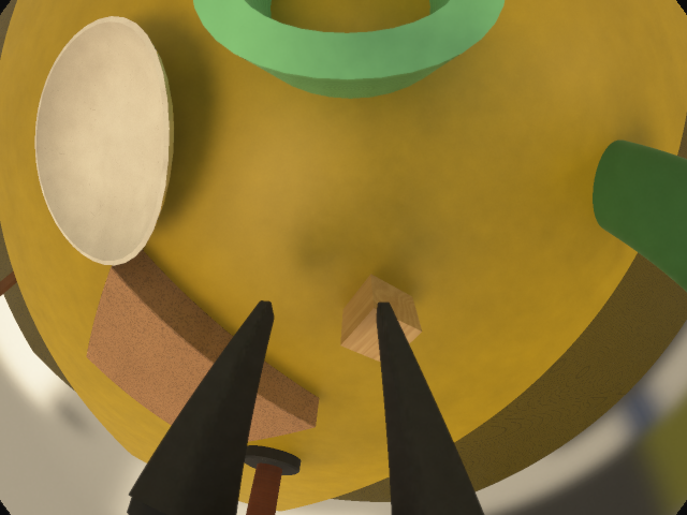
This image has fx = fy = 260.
Operator: Give the 3D distance separating pixel column 564, row 138 and the bowl at column 105, row 140. Answer in m.
Robot: 0.278
Operator: Ranking pixel column 84, row 289 and the box at column 178, row 351 by distance from the camera, which comes out farther?
Robot: pixel column 84, row 289
Operator: Camera distance of the block at column 365, row 317? Answer in m.
Robot: 0.123
Operator: How far back from the lens is the bowl at column 105, row 140? Answer in m.
Robot: 0.106
Operator: Need depth of pixel column 275, row 441 from the camera. Answer in m.
Robot: 0.274
Operator: Please tell me whether pixel column 378, row 407 or pixel column 240, row 151 is farther from the camera.
Robot: pixel column 378, row 407
Operator: Give me the direct distance from the block at column 365, row 317 to the box at column 178, row 351. Answer in m.
Robot: 0.131
